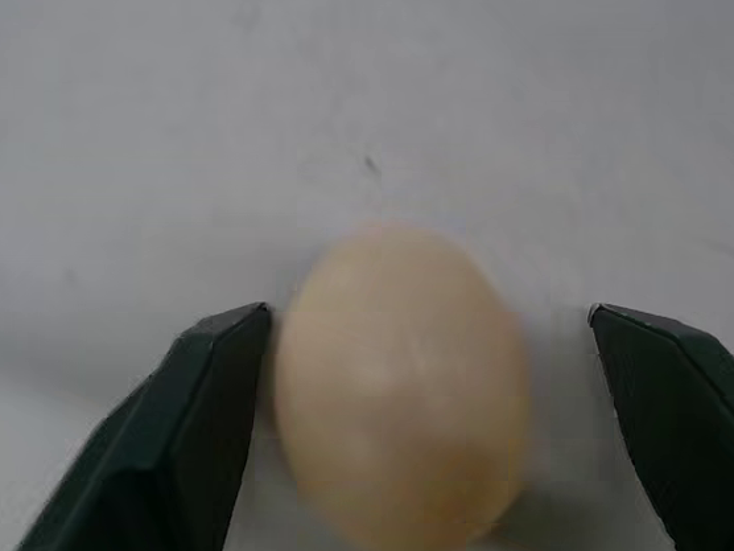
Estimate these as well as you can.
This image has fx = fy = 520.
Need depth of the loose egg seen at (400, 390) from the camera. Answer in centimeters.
7.4 centimeters
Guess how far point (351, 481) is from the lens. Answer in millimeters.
75 millimeters
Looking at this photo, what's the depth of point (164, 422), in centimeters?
6.2 centimeters
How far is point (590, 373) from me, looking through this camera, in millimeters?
98 millimeters
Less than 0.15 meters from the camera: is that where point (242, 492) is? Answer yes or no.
yes
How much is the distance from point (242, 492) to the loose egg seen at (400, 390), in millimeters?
35 millimeters
